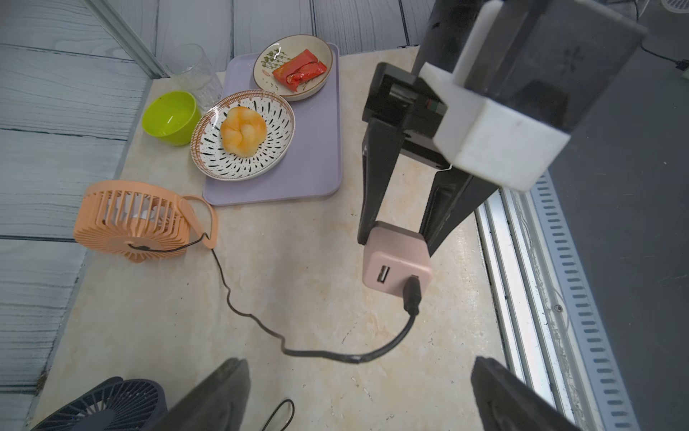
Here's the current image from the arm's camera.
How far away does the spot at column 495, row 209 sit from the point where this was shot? approx. 0.395 m
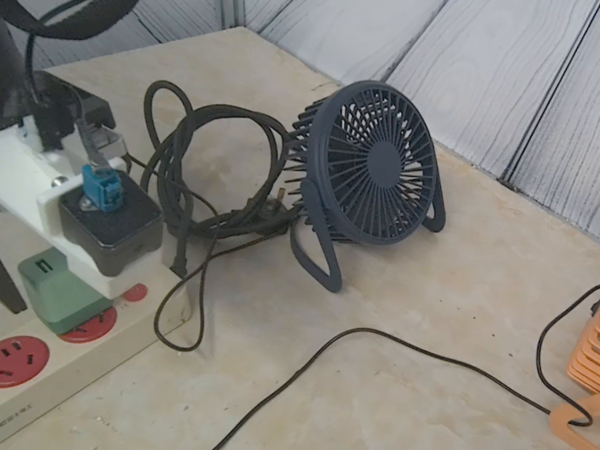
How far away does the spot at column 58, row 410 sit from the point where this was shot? approx. 0.374 m
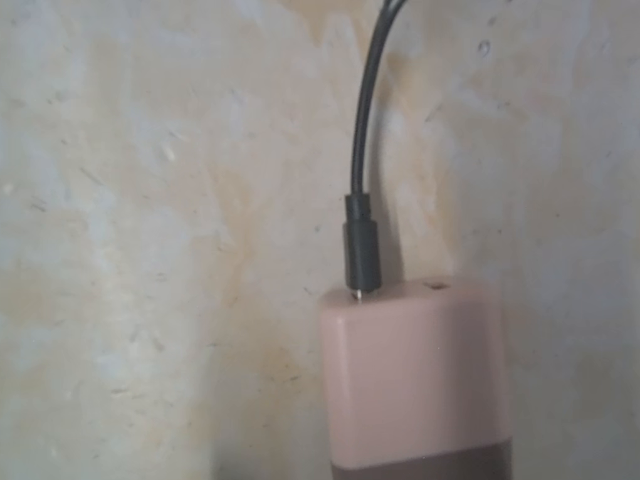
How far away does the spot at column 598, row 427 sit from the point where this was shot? approx. 0.114 m
